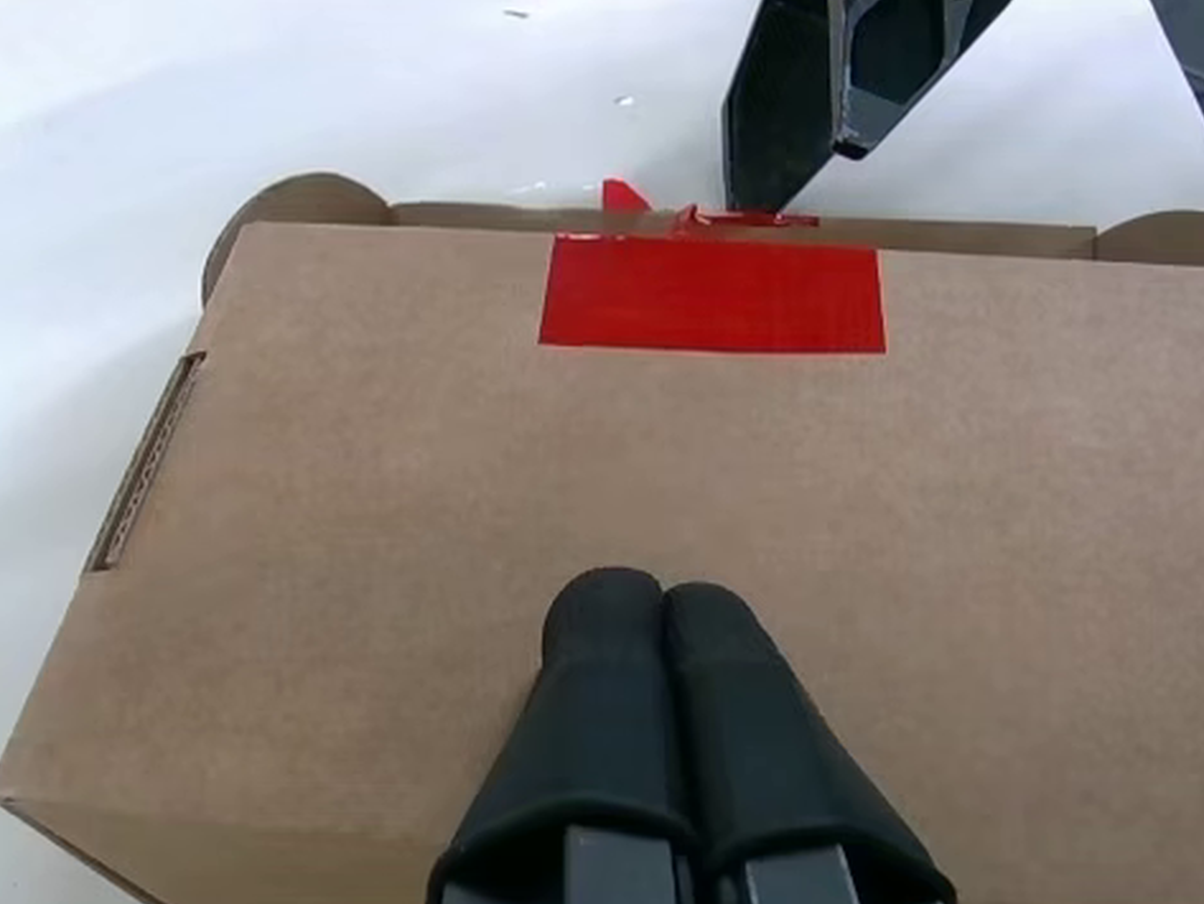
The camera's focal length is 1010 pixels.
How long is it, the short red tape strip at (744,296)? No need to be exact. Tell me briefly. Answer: close to 2 in
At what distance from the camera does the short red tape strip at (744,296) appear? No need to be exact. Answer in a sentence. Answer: The camera is 5 in from the short red tape strip at (744,296).
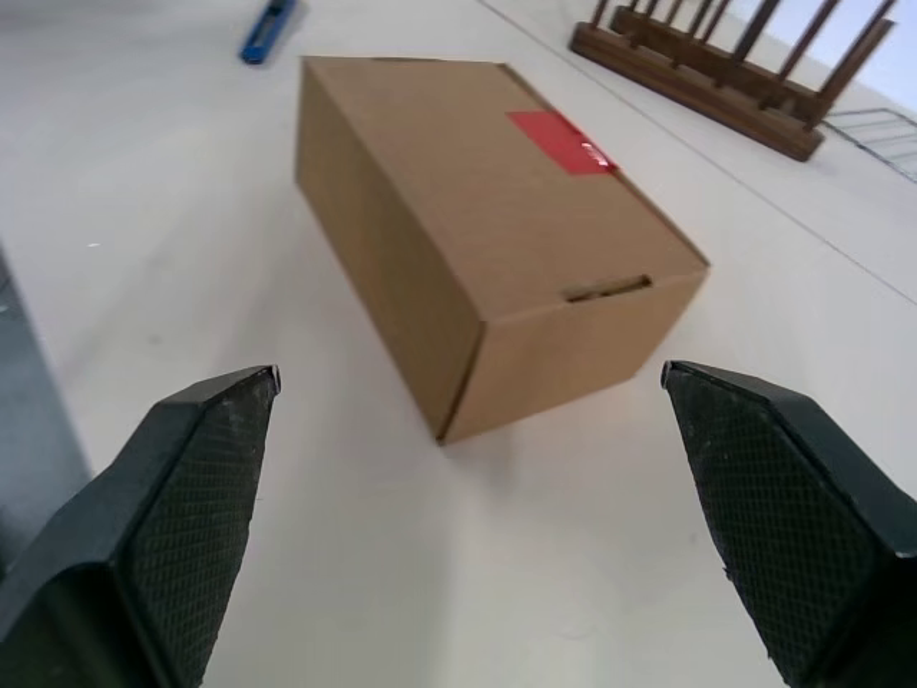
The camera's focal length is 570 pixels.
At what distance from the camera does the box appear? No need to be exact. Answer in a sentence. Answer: The camera is 6 in from the box.
